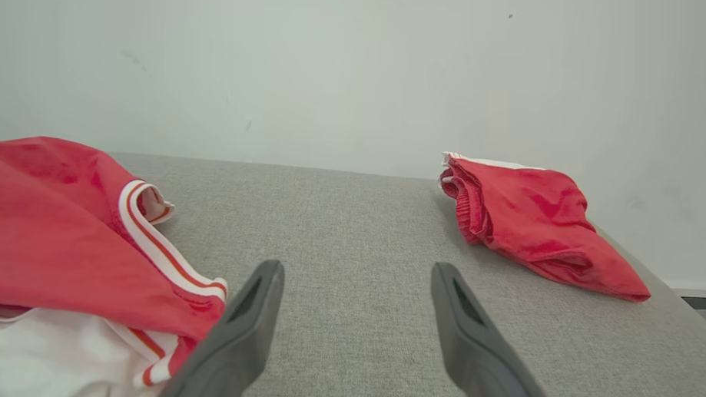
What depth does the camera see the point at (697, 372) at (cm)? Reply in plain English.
I'd say 23.6 cm.

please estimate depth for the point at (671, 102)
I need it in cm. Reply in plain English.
Close to 61.6 cm.

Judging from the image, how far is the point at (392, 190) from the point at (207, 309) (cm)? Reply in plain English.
Around 26.0 cm, point to point.

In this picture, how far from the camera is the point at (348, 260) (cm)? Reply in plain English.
27.8 cm from the camera.

